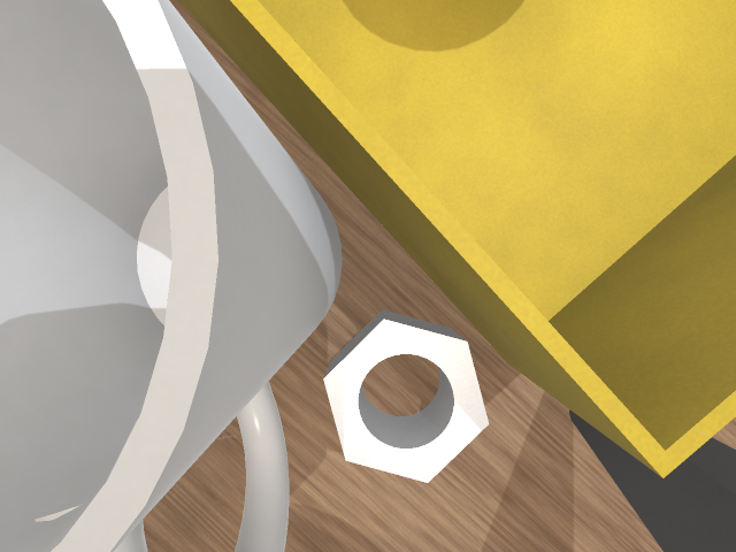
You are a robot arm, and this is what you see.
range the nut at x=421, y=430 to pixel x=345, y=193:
73 mm
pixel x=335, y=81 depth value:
110 mm
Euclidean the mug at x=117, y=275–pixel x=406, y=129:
93 mm
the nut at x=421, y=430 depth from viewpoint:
104 mm
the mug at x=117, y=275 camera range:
103 mm
